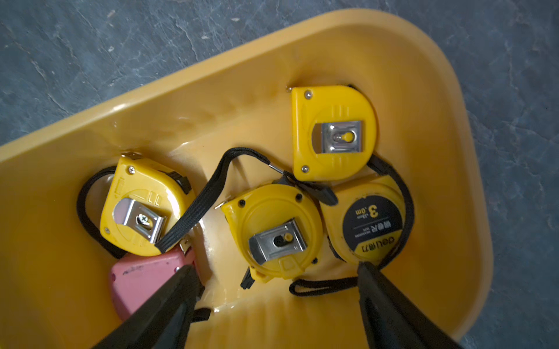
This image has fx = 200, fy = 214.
Query: Operator check: the round yellow plastic tape measure at <364, 222> left or right of TCP?
Result: right
Query: Measured only along the gripper's pointing direction, how far away from the fingertips is the round yellow plastic tape measure at <364, 222>, in m? Number only.
Result: 0.040
